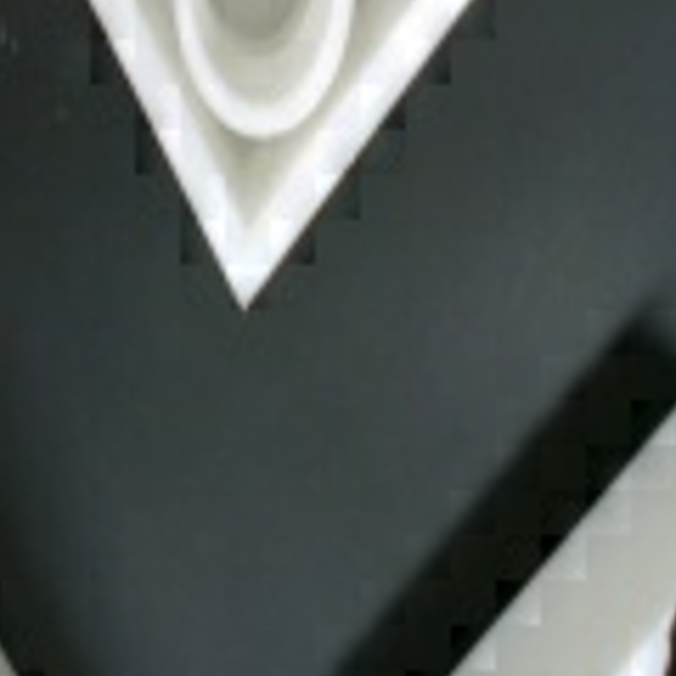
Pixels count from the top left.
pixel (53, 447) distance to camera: 19.5cm.
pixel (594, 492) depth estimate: 21.8cm.
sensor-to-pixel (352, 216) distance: 19.5cm.
